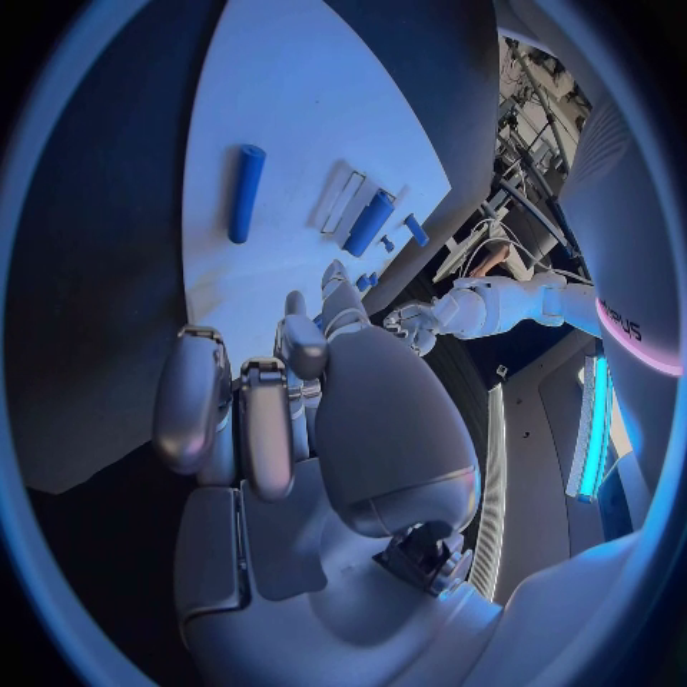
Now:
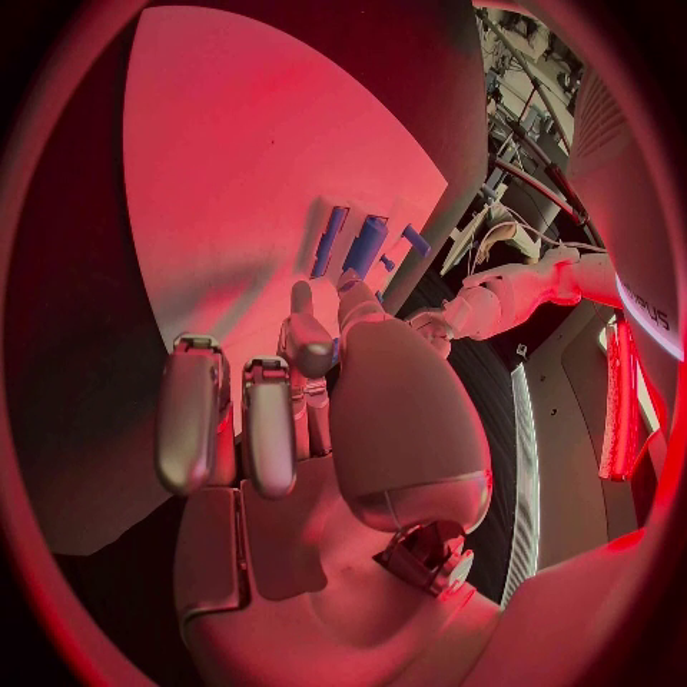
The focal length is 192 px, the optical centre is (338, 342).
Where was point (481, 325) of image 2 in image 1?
[466, 325]
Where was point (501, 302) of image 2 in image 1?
[487, 308]
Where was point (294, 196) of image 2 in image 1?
[321, 154]
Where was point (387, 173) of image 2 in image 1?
[399, 160]
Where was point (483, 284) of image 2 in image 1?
[472, 287]
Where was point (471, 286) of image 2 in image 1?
[461, 288]
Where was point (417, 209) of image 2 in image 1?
[420, 202]
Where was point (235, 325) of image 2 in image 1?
[246, 259]
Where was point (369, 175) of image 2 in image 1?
[385, 157]
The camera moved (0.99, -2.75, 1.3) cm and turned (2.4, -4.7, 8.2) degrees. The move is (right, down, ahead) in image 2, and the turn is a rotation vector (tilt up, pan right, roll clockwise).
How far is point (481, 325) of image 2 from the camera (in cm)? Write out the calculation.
In image 1: (466, 325)
Lens distortion: too large to triangulate
Depth ≈ 32.4 cm
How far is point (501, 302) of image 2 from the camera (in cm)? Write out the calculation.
In image 1: (487, 308)
Lens distortion: too large to triangulate
Depth ≈ 31.4 cm
